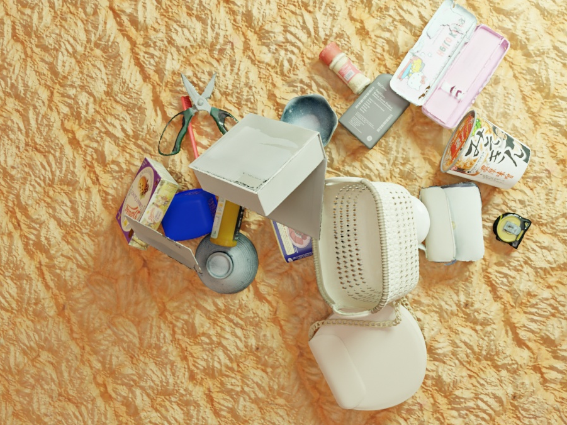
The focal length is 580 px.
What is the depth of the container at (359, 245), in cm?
104.6
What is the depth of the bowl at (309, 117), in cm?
111.9
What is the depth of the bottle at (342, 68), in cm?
110.6
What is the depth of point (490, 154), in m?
0.991
